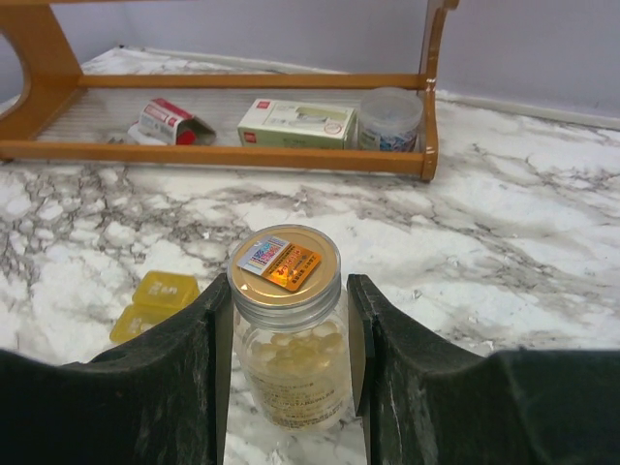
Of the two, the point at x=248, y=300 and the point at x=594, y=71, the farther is the point at x=594, y=71.
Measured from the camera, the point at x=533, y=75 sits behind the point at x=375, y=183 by 0.069 metres.
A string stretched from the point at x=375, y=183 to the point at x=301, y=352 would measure 0.257 metres.
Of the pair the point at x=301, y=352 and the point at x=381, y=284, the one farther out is the point at x=381, y=284.
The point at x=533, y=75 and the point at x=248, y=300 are 0.468 metres apart.
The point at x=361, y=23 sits 0.486 metres from the camera.
